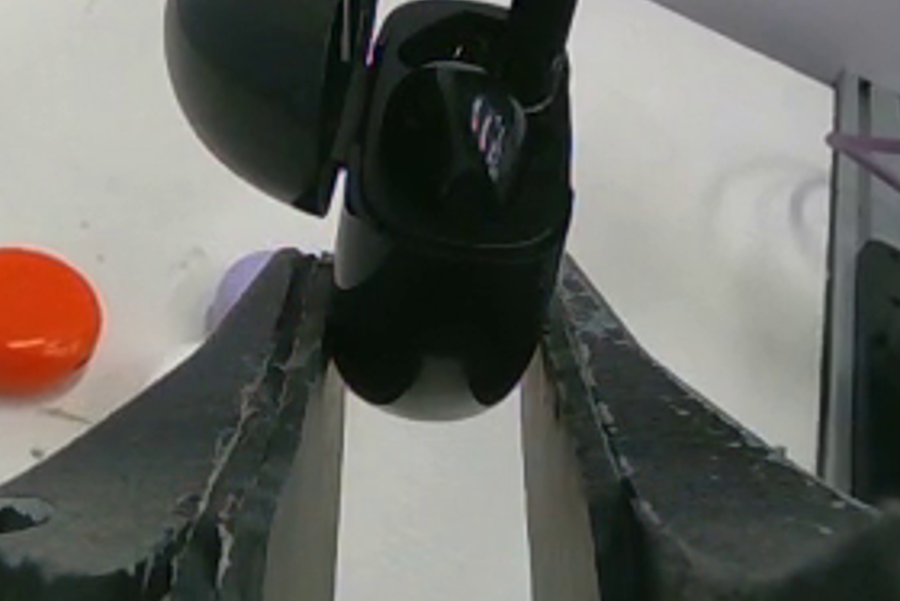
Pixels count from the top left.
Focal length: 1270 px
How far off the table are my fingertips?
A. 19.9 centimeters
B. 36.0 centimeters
A
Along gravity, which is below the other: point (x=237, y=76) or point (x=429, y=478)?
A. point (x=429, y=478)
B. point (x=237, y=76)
A
